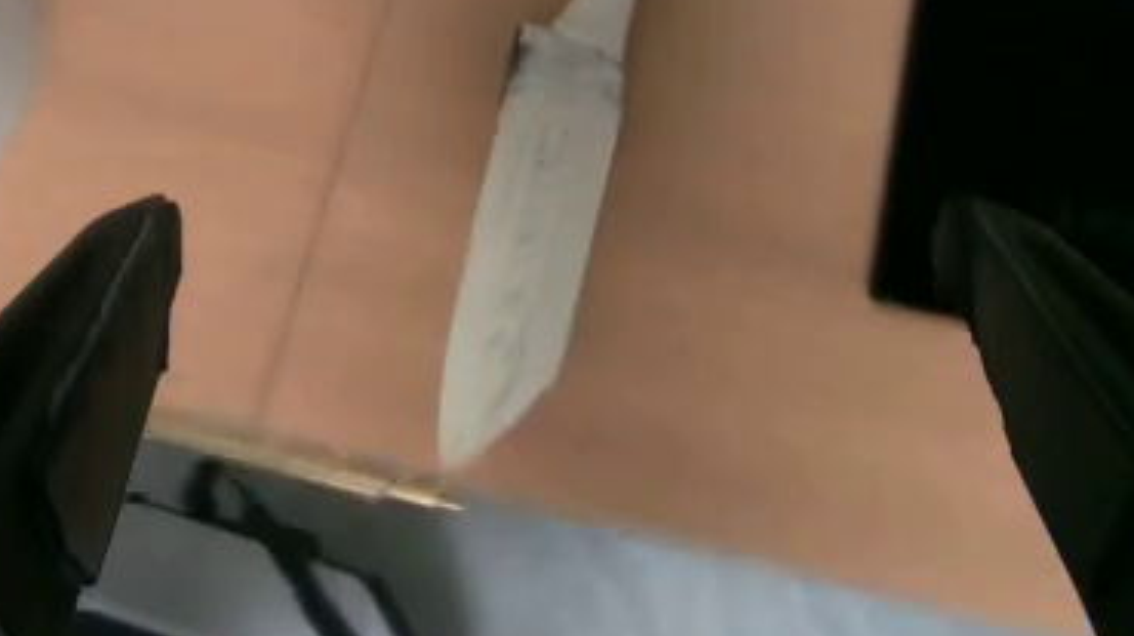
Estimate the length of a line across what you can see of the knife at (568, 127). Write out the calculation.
True size ~ 4.3 cm
Edge pixels: (503, 111), (617, 139)
Size in the image = sqrt((617 - 503)**2 + (139 - 111)**2) = 117 px
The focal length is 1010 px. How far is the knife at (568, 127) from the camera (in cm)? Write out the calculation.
Distance from the camera = focal length * true size / size in the image = 1010 * 4.3 / 117 = 37.1 cm
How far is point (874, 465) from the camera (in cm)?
34.7
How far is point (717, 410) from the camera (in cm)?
35.4
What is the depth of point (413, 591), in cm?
111.2
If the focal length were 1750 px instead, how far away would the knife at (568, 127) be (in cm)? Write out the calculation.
Distance from the camera = focal length * true size / size in the image = 1750 * 4.3 / 117 = 64.3 cm
